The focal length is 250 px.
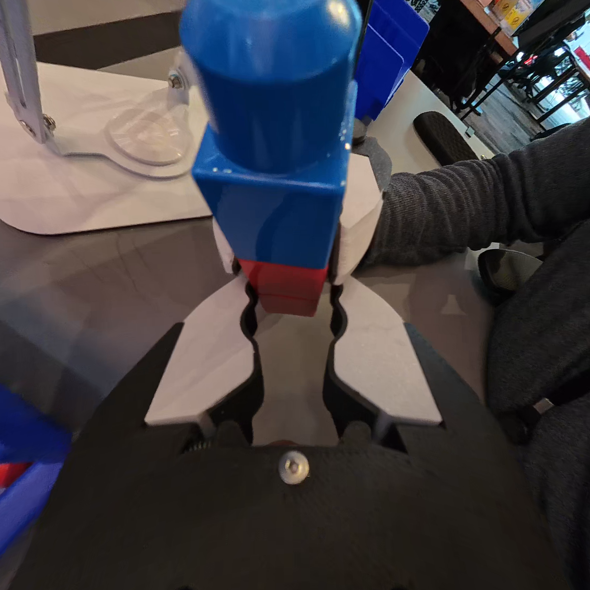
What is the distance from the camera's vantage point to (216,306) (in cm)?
10.0

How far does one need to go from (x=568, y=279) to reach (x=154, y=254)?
0.423 meters

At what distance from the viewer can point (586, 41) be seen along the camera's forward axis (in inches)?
144.11

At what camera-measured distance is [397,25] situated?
434 mm

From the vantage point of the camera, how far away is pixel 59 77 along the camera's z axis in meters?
0.218

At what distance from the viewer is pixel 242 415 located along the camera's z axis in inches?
2.82

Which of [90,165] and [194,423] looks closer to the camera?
[194,423]

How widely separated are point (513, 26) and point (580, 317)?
1.783 meters

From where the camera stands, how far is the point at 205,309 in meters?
0.098

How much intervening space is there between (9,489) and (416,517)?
0.501 ft

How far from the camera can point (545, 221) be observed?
12.31 inches

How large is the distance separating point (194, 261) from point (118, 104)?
16.6 centimetres

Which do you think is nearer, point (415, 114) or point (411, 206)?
point (411, 206)

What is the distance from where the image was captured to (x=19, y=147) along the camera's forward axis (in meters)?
0.186

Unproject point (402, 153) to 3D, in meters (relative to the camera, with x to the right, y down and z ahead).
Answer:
(0.192, -0.253, 0.442)

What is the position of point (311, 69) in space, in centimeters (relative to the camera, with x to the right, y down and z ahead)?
(0.2, -3.3, 3.6)

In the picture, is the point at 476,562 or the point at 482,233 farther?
the point at 482,233

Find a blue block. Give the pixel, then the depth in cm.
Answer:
[274,220], 6.3 cm
